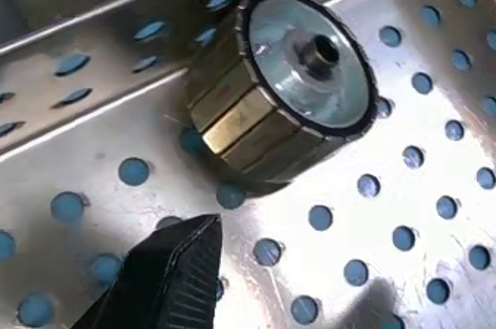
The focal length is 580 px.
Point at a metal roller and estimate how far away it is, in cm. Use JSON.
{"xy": [289, 122], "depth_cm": 11.7}
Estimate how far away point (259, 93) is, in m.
0.116
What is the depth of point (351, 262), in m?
0.141
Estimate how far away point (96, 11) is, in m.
0.099
